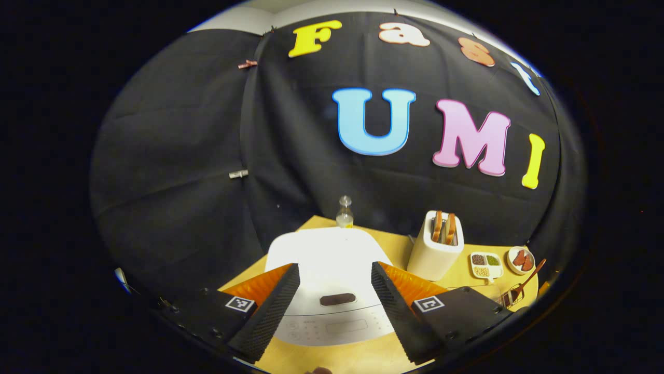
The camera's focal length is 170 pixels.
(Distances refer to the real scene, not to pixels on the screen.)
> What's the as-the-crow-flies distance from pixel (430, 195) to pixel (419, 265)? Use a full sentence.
Pixel (430, 195) and pixel (419, 265) are 31.5 cm apart.
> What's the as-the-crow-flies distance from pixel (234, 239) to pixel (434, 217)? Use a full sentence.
Pixel (234, 239) and pixel (434, 217) are 96.7 cm apart.
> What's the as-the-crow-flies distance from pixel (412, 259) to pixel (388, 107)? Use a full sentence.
Pixel (412, 259) and pixel (388, 107) are 59.4 cm apart.
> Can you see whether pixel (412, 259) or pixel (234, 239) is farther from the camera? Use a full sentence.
Of the pair pixel (412, 259) and pixel (234, 239), the one farther out is pixel (234, 239).
